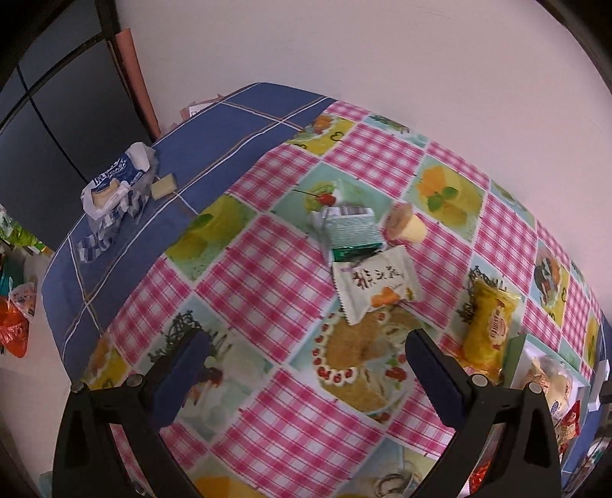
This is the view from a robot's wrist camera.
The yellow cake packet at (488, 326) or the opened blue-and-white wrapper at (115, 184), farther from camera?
the opened blue-and-white wrapper
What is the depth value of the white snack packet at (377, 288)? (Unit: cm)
roughly 21.9cm
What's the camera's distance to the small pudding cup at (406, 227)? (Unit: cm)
roughly 23.0cm
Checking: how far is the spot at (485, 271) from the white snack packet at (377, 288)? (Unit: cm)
roughly 17.0cm
